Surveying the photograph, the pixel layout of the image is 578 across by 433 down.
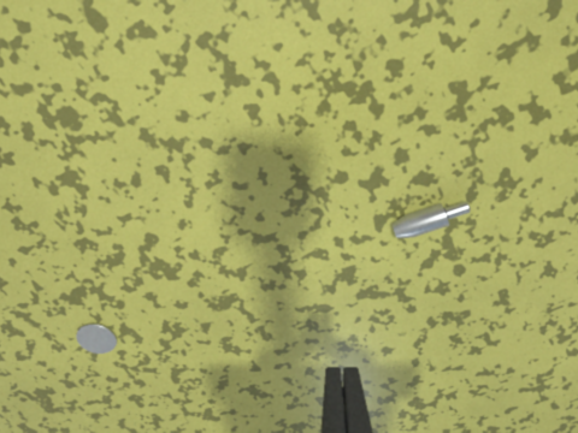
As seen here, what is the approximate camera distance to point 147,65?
0.18 meters

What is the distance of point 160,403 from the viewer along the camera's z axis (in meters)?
0.28

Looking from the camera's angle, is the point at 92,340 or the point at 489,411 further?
the point at 489,411

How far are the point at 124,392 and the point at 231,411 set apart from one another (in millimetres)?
63

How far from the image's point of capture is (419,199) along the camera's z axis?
0.21 metres

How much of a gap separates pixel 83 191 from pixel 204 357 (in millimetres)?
111

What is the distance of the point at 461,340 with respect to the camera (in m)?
0.25

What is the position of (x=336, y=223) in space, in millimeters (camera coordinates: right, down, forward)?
(22, 3, 218)

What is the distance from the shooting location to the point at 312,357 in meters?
0.26

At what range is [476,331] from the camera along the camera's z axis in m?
0.25

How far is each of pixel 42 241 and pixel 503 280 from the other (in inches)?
8.82

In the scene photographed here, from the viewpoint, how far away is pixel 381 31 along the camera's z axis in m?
0.18

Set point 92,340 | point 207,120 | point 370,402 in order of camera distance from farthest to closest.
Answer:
point 370,402 > point 92,340 > point 207,120

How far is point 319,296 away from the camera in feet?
0.79

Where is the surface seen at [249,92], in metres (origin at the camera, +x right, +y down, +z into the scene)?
(-0.015, -0.050, 0.189)

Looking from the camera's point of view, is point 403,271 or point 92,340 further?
point 92,340

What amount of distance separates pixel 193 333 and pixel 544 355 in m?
0.19
